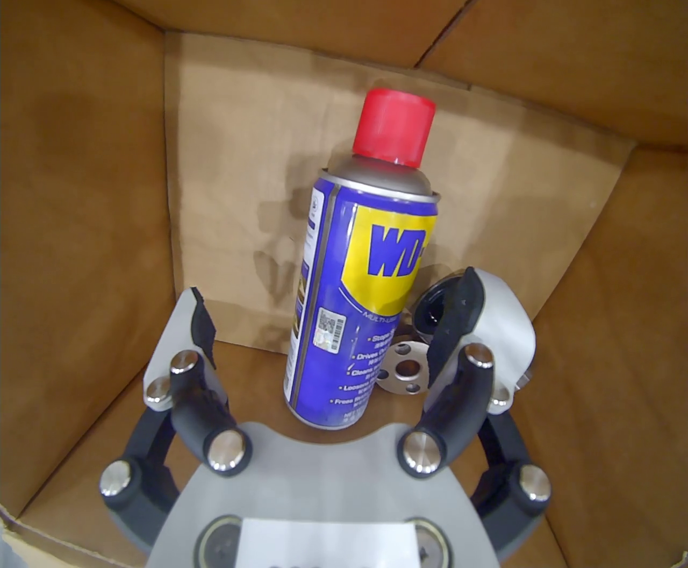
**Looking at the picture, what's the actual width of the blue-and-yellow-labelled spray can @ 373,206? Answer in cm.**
Roughly 5.7 centimeters.

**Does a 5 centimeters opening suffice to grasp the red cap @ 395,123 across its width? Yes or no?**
yes

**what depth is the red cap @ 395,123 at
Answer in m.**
0.105 meters from the camera.

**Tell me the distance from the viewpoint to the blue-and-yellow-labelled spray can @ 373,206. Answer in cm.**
10.4 centimeters from the camera.

